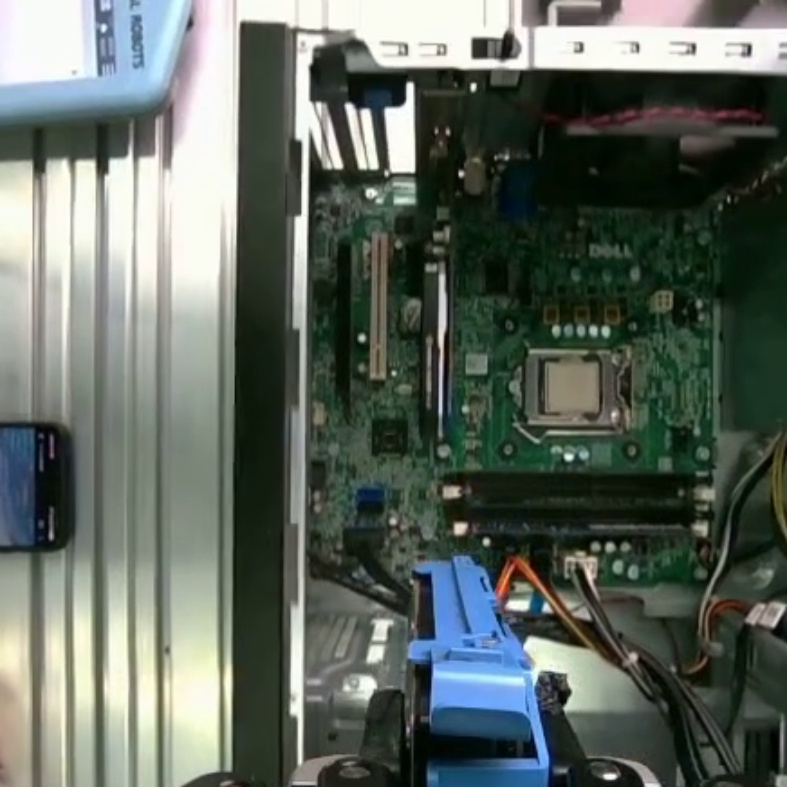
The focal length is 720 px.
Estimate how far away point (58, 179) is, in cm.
44.6
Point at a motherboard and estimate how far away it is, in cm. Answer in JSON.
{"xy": [513, 365], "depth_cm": 43.0}
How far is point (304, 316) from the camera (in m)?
0.28
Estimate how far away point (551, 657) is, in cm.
44.5
